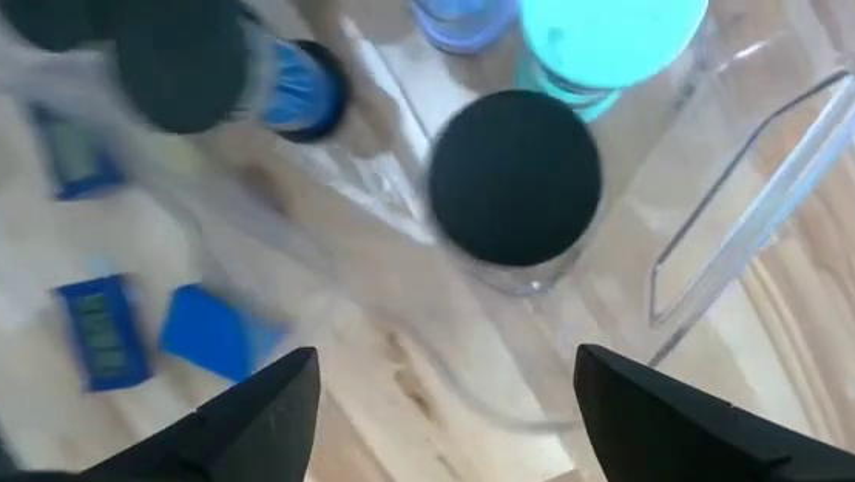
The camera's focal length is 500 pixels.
**You're trying to reach the teal cap. Move left or right?
[A] left
[B] right**
[B]

**Check the wrist cam and decide if the hand goes up or down to aim at the teal cap.
[A] down
[B] up**
[B]

**Find the depth of the teal cap.
[A] 10.0 in
[B] 4.7 in
[C] 6.9 in
[D] 14.5 in**
[B]

